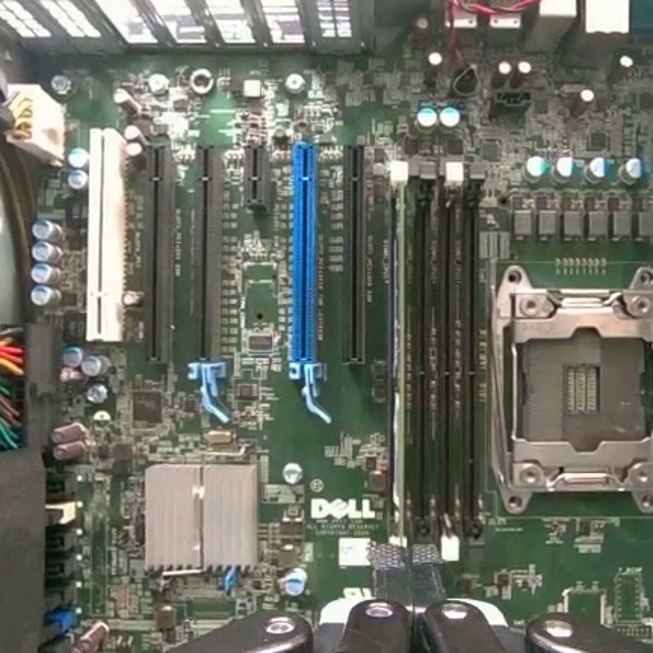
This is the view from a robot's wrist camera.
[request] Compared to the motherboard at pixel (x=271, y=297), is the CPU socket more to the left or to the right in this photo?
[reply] right
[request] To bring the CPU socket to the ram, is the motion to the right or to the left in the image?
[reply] left
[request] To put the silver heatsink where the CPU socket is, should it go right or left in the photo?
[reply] right
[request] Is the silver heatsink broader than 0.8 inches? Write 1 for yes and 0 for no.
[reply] 1
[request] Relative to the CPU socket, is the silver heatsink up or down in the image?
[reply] down
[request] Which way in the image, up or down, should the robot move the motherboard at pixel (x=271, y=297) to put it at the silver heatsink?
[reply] down
